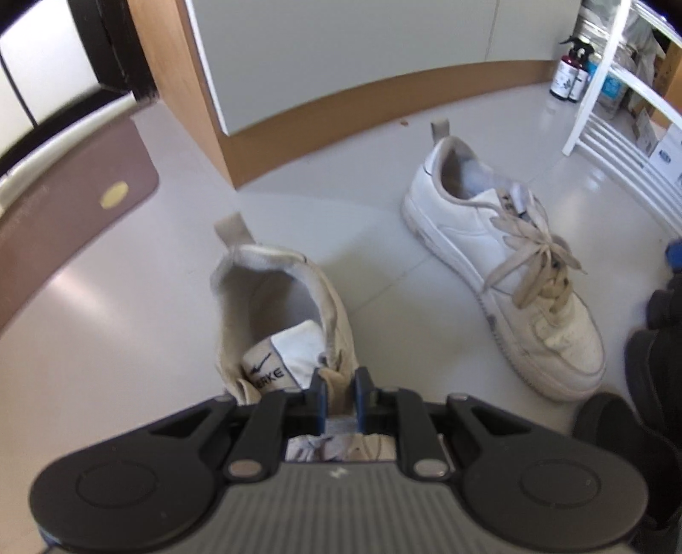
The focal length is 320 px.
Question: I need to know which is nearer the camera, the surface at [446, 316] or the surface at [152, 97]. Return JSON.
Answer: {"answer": "surface at [446, 316]"}

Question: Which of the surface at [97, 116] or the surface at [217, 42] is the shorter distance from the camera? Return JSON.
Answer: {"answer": "surface at [217, 42]"}

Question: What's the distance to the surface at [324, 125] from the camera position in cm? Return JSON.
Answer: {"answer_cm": 37}

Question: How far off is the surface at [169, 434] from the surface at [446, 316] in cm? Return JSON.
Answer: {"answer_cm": 27}

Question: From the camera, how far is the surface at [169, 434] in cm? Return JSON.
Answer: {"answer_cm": 7}

